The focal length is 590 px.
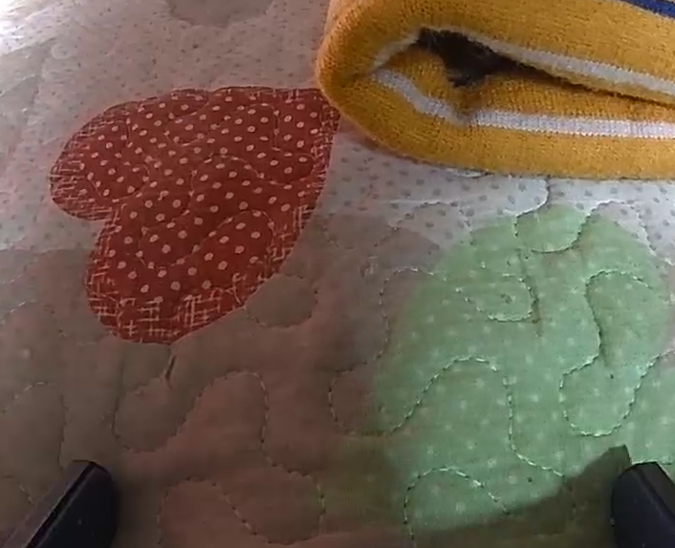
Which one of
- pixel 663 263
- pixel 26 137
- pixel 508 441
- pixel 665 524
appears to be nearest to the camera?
pixel 665 524

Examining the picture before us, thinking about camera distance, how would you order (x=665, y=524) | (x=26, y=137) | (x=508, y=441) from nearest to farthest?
1. (x=665, y=524)
2. (x=508, y=441)
3. (x=26, y=137)

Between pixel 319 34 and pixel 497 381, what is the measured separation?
143 millimetres

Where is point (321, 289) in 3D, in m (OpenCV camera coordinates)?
(-0.003, 0.003, 0.128)

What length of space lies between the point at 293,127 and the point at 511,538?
0.408ft

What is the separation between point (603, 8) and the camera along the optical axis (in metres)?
0.11

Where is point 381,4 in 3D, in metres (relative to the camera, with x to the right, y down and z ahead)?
(0.008, -0.054, 0.109)

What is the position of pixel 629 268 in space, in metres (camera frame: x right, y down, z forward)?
(0.069, -0.002, 0.127)

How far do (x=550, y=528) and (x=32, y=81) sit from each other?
226 mm

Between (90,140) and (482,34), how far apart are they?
0.12 meters

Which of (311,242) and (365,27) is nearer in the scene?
(365,27)

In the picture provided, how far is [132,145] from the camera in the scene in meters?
0.17

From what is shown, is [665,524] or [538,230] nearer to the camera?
[665,524]

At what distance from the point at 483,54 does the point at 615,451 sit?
0.09m

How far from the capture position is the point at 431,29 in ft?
0.37

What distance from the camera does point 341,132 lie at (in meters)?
0.16

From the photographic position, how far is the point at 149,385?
11.6 centimetres

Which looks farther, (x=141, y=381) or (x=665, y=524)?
(x=141, y=381)

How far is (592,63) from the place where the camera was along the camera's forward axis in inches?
4.59

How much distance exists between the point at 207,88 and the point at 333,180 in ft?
0.21

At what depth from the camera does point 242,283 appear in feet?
0.43

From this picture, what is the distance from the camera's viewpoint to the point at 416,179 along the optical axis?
14.8 cm

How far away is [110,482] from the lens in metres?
0.10
